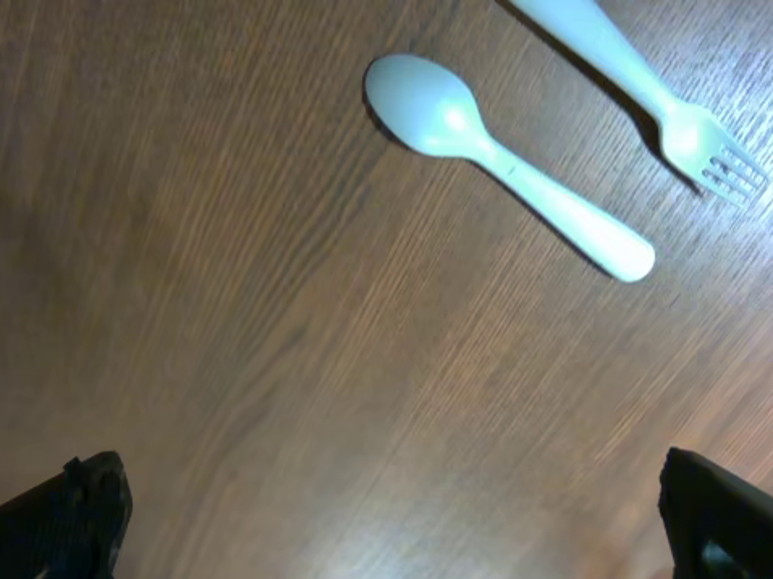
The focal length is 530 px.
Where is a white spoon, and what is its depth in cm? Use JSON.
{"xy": [421, 97], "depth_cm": 21.6}
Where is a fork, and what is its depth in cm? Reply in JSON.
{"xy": [704, 152], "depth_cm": 23.1}
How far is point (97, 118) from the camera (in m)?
0.222
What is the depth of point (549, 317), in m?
0.266
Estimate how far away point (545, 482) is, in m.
0.305
